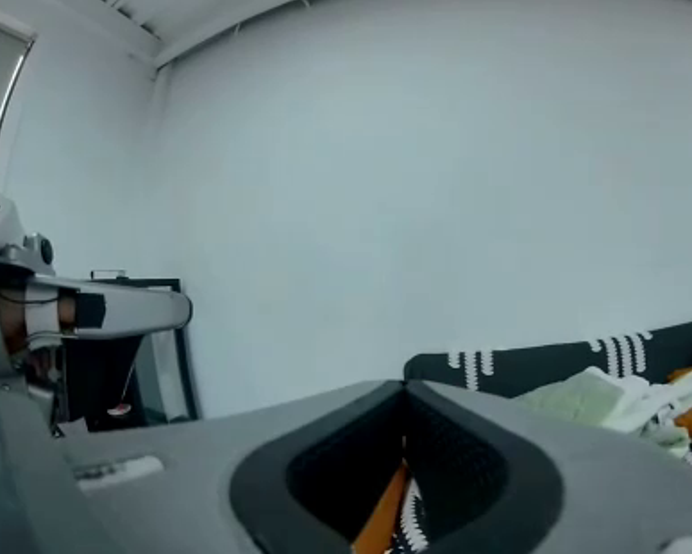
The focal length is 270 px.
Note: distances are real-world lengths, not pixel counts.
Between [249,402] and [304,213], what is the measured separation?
1046 mm

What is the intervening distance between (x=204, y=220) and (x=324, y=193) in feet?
2.569

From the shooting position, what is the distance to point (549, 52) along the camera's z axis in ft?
2.517

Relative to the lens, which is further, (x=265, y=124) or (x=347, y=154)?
(x=265, y=124)

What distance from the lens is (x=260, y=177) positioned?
1349mm

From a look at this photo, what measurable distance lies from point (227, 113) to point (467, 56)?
4.574 ft

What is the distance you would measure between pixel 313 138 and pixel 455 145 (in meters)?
0.681

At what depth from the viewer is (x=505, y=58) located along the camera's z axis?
2.818 ft

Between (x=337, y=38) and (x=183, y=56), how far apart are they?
4.610 ft

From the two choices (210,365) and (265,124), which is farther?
(210,365)

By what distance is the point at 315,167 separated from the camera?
1.229m

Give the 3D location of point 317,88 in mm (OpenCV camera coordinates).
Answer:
(-188, -967, 1220)

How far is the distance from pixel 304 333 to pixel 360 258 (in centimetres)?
44.2

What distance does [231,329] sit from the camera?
56.87 inches

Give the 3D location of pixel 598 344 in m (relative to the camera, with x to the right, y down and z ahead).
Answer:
(0.959, 0.300, 0.762)

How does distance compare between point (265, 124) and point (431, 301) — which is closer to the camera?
point (431, 301)

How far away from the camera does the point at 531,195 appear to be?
0.876m

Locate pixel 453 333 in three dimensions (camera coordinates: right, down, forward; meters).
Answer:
(0.426, 0.237, 1.028)

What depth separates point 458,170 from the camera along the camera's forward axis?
3.239ft

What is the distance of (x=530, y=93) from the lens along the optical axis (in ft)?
2.739

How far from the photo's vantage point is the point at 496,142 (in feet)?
3.007
